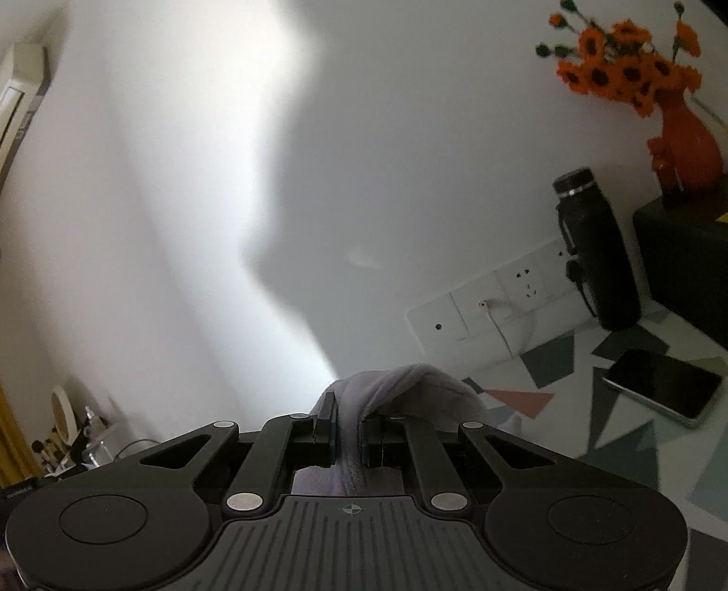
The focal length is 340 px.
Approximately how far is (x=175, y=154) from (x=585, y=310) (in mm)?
835

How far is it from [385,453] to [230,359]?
0.678 m

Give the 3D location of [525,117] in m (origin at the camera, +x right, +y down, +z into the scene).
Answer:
(0.265, -0.295, 0.480)

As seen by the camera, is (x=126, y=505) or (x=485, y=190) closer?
(x=126, y=505)

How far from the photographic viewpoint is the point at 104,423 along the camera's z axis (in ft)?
2.754

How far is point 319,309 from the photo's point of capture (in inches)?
24.89

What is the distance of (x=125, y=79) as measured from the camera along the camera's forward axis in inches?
22.81

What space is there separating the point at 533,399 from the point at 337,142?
1.655ft

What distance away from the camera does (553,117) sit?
1.533ft

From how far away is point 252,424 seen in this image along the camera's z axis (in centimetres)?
72.7

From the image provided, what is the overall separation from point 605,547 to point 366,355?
606mm

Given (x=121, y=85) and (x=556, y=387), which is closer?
(x=556, y=387)

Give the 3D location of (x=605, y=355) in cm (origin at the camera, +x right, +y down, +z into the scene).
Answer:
(35.5, 8.0, 42.0)

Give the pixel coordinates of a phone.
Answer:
(662, 384)

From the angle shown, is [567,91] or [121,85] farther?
[121,85]

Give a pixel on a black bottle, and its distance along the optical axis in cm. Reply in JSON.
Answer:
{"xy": [596, 253], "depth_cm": 42.9}

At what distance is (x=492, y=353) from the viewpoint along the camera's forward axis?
585 mm

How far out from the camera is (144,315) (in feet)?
2.345

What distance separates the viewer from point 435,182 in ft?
1.776
